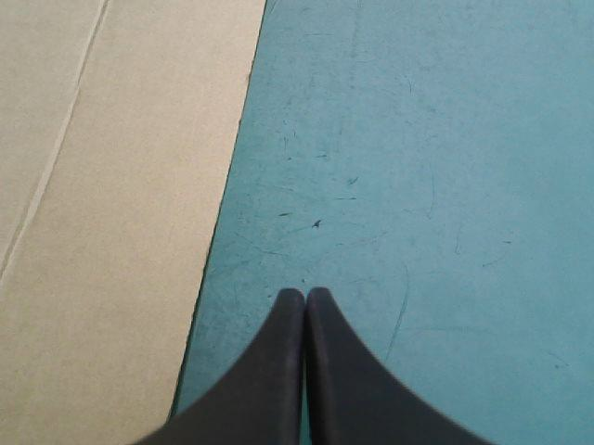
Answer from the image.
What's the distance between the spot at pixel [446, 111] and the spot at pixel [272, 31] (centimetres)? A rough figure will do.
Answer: 12 centimetres
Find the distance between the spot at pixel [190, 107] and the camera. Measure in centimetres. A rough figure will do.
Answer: 27 centimetres
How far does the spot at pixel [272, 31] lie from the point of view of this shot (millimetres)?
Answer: 295 millimetres
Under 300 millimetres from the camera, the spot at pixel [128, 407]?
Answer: yes
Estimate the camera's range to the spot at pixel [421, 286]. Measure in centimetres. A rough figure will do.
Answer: 24 centimetres
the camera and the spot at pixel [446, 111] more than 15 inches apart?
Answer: no
